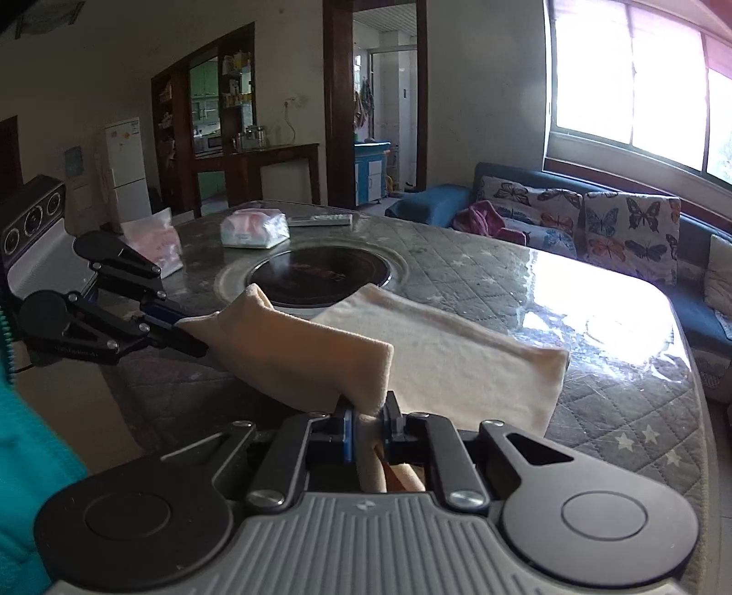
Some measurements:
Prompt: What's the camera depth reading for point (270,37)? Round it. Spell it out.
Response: Two hundred five centimetres

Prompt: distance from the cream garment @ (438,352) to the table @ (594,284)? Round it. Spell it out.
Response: Thirty-eight centimetres

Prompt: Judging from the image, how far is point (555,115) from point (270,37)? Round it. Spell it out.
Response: Two hundred twenty-nine centimetres

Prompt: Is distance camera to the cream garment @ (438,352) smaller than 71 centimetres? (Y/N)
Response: Y

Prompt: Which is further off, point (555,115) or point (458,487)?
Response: Point (555,115)

